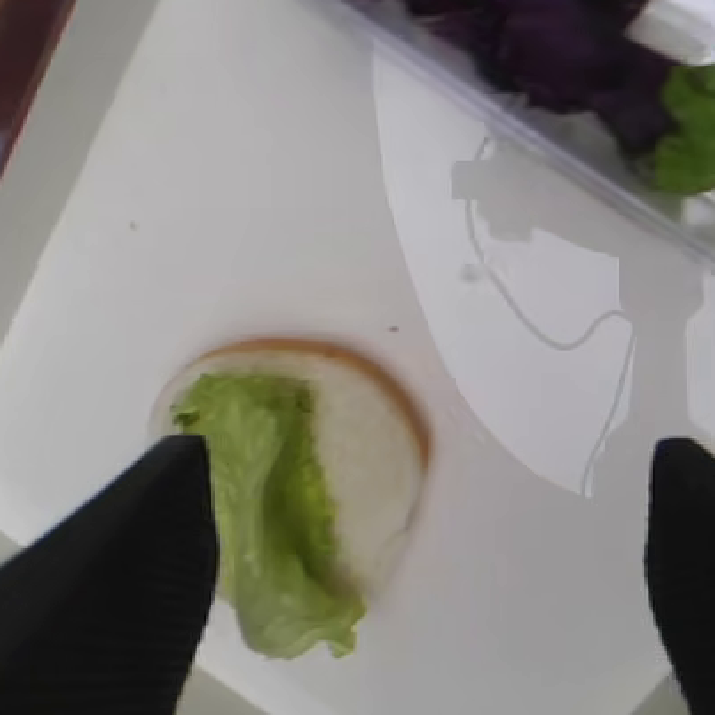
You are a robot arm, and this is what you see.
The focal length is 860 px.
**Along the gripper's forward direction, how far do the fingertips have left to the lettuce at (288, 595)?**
Around 0.091 m.

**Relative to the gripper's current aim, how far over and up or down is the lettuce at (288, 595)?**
Left 0.039 m, down 0.099 m.

